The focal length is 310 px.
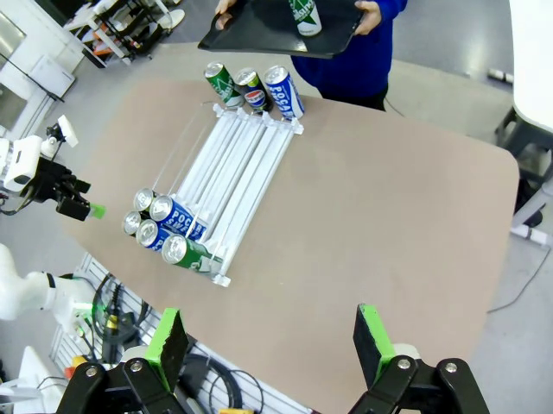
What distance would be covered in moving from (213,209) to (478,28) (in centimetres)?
229.2

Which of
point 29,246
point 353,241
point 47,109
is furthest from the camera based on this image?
point 47,109

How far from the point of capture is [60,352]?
34.90 inches

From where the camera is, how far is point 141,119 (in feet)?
2.931

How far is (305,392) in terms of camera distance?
1.621 ft

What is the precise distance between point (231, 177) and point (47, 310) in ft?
7.703

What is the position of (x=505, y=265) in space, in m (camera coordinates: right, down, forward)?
(1.086, 0.238, 1.201)

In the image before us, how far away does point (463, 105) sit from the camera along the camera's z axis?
1517mm

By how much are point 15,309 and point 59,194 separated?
41.9 cm

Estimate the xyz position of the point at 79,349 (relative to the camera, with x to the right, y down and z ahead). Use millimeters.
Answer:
(-670, 458, 850)

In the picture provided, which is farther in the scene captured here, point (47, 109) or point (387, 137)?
point (47, 109)

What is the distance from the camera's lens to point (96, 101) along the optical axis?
2.644m

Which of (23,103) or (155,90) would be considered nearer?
(155,90)

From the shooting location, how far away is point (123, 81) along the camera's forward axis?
256.6 centimetres

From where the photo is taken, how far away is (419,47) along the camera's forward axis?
1736mm

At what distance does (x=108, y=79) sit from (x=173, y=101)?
256.7 cm

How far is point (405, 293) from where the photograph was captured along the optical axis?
1.630ft
